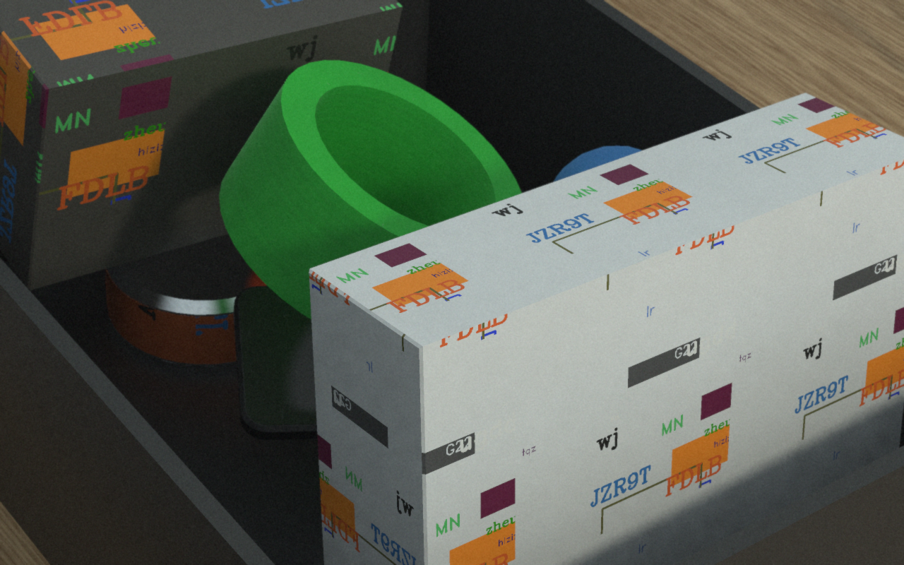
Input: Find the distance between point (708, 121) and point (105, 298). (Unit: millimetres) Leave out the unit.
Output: 268
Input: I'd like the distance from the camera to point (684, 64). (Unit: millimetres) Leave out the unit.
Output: 882
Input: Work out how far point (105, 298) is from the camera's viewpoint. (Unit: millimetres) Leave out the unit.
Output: 934
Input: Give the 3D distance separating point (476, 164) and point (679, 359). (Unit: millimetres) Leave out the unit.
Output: 154
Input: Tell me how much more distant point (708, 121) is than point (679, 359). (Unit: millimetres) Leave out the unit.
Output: 178
